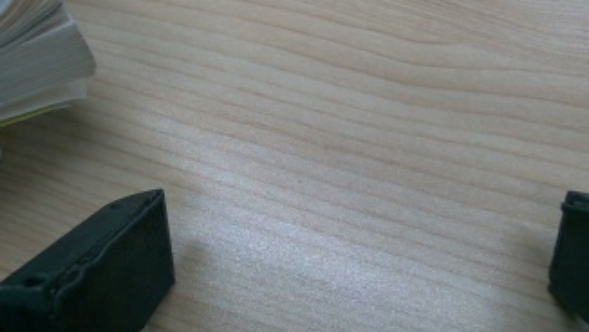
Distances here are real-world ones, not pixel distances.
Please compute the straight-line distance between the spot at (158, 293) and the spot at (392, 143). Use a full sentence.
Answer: A string stretched from the spot at (158, 293) to the spot at (392, 143) would measure 71 millimeters.
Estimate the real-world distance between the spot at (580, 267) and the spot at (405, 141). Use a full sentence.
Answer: Going straight from the spot at (580, 267) to the spot at (405, 141) covers 53 millimeters.
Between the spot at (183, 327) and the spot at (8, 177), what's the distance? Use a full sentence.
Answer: The 3D distance between the spot at (183, 327) and the spot at (8, 177) comes to 68 millimeters.
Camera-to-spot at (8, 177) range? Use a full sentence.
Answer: From the viewpoint of this photo, the spot at (8, 177) is 116 millimeters away.
